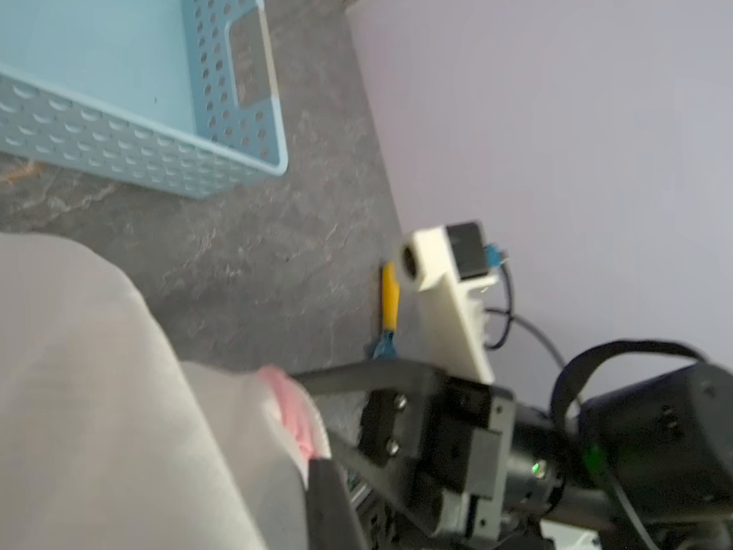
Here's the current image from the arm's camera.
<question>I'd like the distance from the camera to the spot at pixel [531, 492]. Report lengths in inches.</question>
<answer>About 8.9 in.</answer>
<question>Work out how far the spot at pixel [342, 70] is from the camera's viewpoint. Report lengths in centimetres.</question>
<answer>Approximately 69.5 cm.</answer>
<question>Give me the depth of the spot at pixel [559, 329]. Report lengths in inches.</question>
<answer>Estimated at 27.7 in.</answer>
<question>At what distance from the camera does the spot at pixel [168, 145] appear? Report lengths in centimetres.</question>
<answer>Around 22.8 cm.</answer>
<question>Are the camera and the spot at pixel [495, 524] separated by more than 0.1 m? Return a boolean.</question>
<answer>true</answer>
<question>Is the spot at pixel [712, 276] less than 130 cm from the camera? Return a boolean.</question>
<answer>true</answer>
